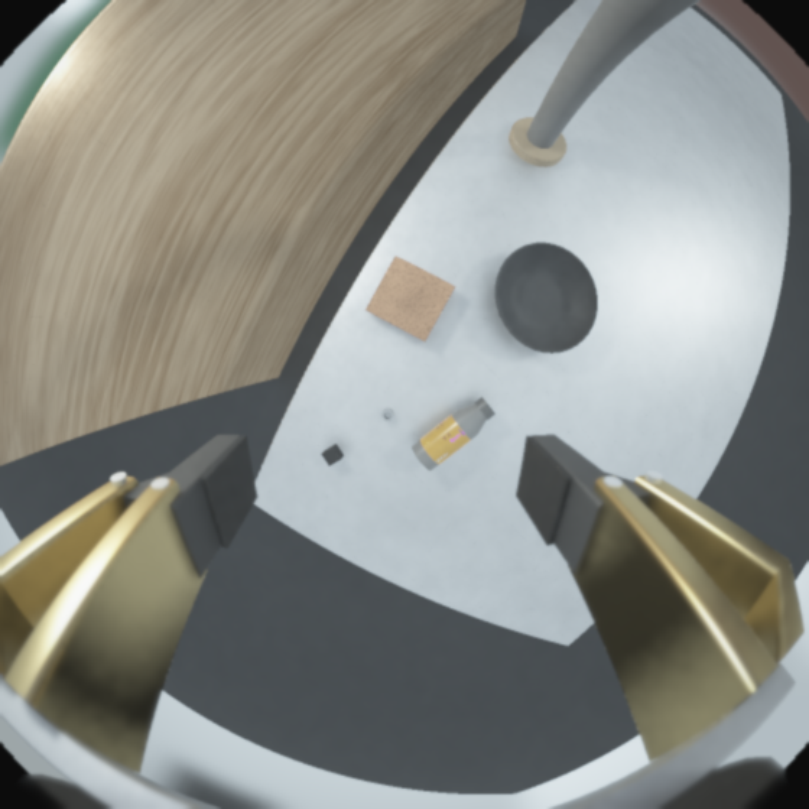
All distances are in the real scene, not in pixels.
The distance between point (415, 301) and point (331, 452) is 9 inches.
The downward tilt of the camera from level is 79°.
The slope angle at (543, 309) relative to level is 0°.
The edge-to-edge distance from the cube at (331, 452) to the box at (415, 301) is 7 inches.
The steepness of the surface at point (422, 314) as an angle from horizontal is 0°.
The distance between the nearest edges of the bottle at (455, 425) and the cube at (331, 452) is 4 inches.
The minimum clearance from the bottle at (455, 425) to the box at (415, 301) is 4 inches.
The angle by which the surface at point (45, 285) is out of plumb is 0°.
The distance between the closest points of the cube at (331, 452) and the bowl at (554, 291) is 11 inches.
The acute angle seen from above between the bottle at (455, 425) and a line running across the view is 40°.
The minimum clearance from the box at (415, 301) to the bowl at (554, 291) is 2 inches.
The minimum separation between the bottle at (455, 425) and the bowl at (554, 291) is 3 inches.
